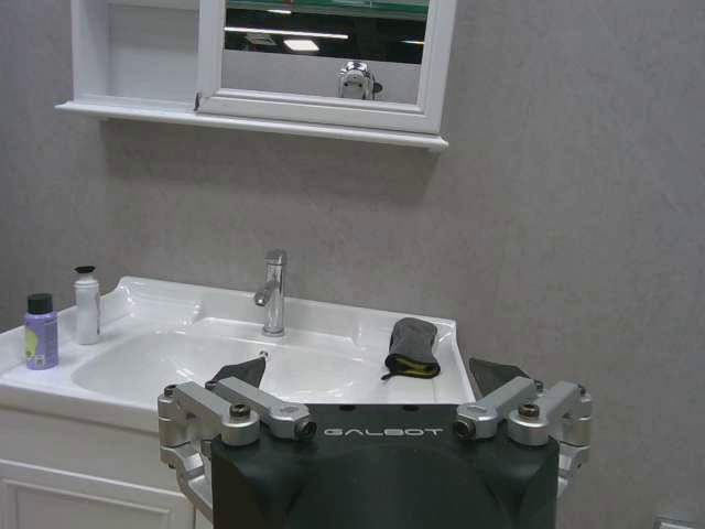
Which has more distance from the camera: the surface at (572, 238) or the surface at (17, 434)?
surface at (572, 238)
Which one is more distant from the lens: the surface at (47, 427) or the surface at (679, 122)?
surface at (679, 122)
What is the direct line distance between the surface at (572, 238) and the surface at (679, 122)? Measure in centimetres.
29.6
